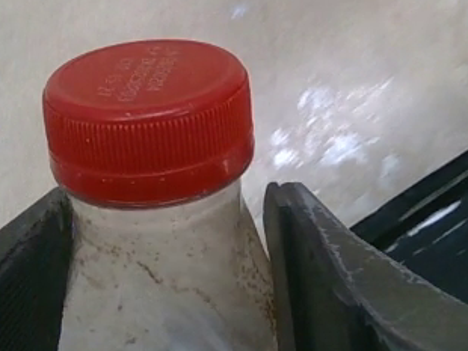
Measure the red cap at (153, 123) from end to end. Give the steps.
Actual size ≈ 3.8 cm
Opposite edges: (47, 134), (251, 113)
Apparent size = sqrt((251 - 47)^2 + (134 - 113)^2) = 205 px
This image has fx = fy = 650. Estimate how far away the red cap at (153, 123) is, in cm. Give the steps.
Depth = focal length * actual size / apparent size = 650 * 3.8 / 205 = 12.0 cm
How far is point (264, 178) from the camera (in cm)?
24.9
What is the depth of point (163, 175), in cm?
11.4
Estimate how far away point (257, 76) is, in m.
0.246
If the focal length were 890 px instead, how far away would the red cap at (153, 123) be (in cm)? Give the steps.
Depth = focal length * actual size / apparent size = 890 * 3.8 / 205 = 16.5 cm
